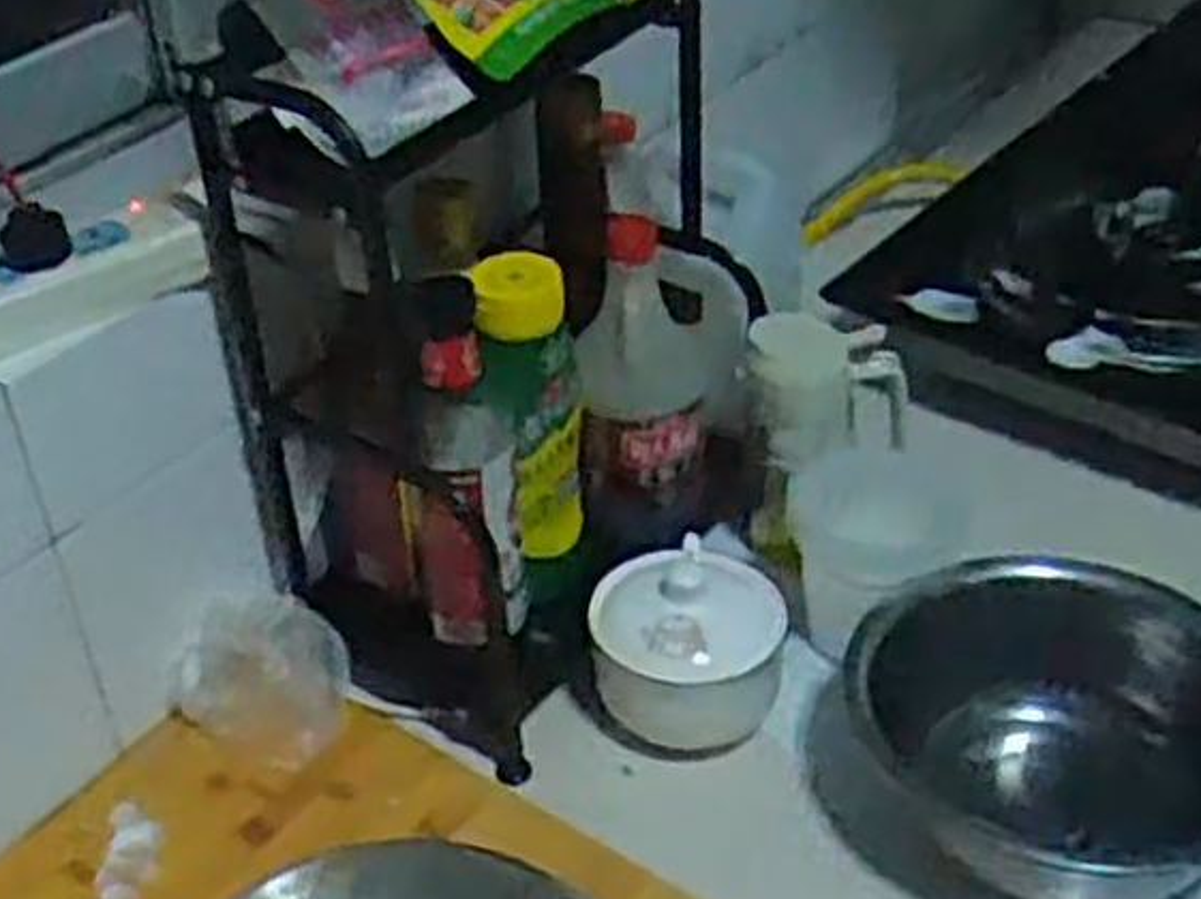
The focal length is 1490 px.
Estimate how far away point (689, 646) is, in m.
0.83
